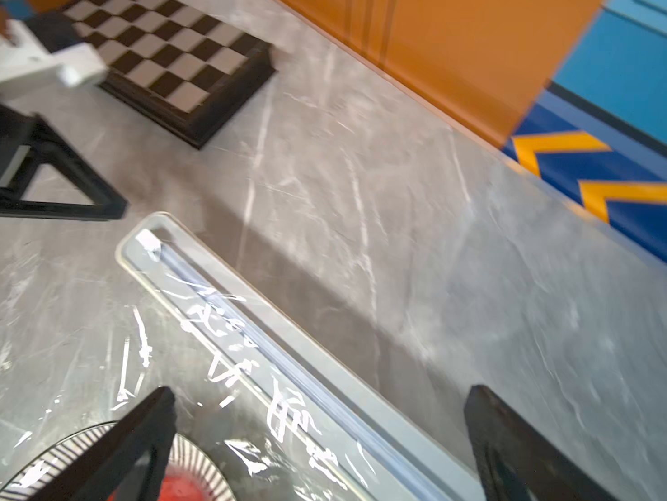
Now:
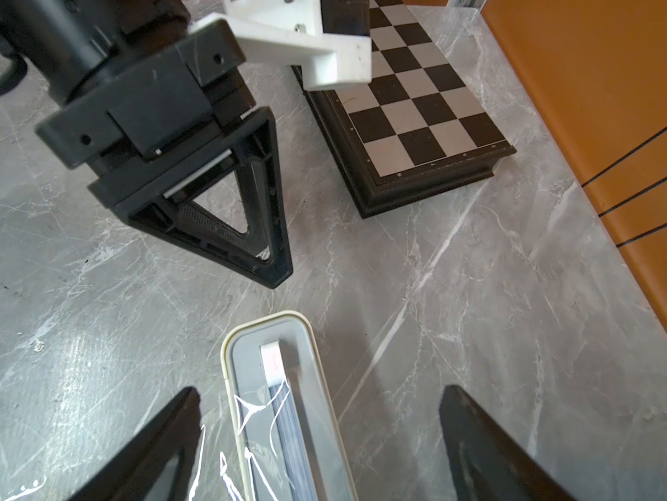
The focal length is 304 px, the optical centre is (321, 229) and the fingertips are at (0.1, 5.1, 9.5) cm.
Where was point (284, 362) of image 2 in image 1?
[158, 238]
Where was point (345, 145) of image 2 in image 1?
[156, 109]
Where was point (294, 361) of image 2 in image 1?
[167, 236]
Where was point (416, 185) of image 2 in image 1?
[219, 105]
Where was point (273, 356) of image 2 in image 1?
[148, 238]
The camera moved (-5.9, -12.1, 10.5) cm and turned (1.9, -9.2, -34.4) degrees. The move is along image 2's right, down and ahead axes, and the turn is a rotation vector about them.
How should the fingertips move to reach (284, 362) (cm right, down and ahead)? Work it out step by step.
In image 1: (158, 238)
Lens distortion: small
Corrected for the turn = (158, 238) rotated by (-1.9, 9.2, 34.4) degrees = (233, 173)
Shift in y = 173 - 362 = -189 px
Pixels from centre = 173 - 229 = -56 px
Depth = (focal length * move down - pixels from centre * move ahead) / shift = (304 * (-12.1) - (-56) * 10.5) / (-189) = (-3678.4 - (-588)) / (-189) = -3090.4 / (-189) = 16.4 cm
Right of the camera: about -2.0 cm
Down from the camera: about 6.7 cm
From the fingertips = (right, down, depth) - fingertips = (-2.0, 6.7, 16.4) - (0.1, 5.1, 9.5) = (-2.1, 1.6, 6.9) cm
Between the fingers? no
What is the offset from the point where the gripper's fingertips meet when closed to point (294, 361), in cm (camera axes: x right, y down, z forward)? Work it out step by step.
In image 1: (167, 236)
Lens distortion: small
Corrected for the turn = (167, 236) rotated by (-1.9, 9.2, 34.4) degrees = (240, 176)
Shift in y = 176 - 361 = -185 px
Pixels from centre = 176 - 229 = -53 px
Depth = (focal length * move down - pixels from centre * move ahead) / shift = (304 * (-12.1) - (-53) * 10.5) / (-185) = (-3678.4 - (-556.5)) / (-185) = -3121.9 / (-185) = 16.9 cm
Right of the camera: about -1.5 cm
Down from the camera: about 6.9 cm
From the fingertips = (right, down, depth) - fingertips = (-1.5, 6.9, 16.9) - (0.1, 5.1, 9.5) = (-1.6, 1.8, 7.4) cm
Between the fingers? no
